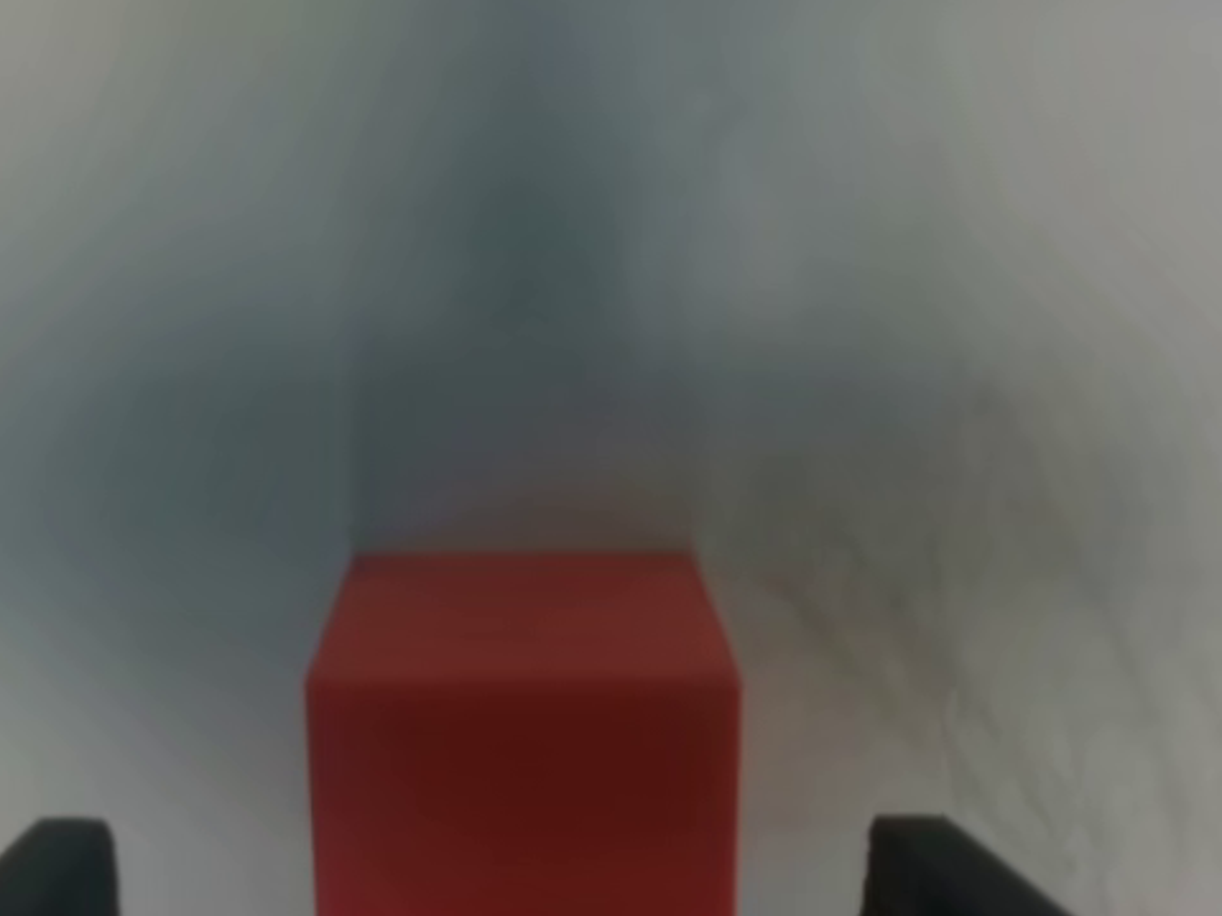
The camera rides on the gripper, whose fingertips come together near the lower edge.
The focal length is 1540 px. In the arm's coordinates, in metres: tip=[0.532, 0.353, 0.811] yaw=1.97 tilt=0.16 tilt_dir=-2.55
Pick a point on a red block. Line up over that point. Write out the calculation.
Red block: pixel (529, 713)
Going straight down, the gripper lands at: (508, 746)
Error right in the image ≈ 0.002 m
Error up in the image ≈ 0.003 m
Image right, in the arm's axes = (cos(yaw), sin(yaw)) = (cos(1.97), sin(1.97)) = (-0.389, 0.921)
Image up, in the arm's axes = (-sin(yaw), cos(yaw)) = (-0.921, -0.389)
Move = error right * image right + error up * image up = 0.002 * (-0.389, 0.921) + 0.003 * (-0.921, -0.389) = (-0.004, 0.001) m
Target = tip + move = (0.532, 0.353) + (-0.004, 0.001) = (0.528, 0.354) m
Distance to move = sqrt((-0.004)^2 + 0.001^2) = 0.004 m
Already lined up (within 0.02 m)? 0.004 < 0.02, so yes
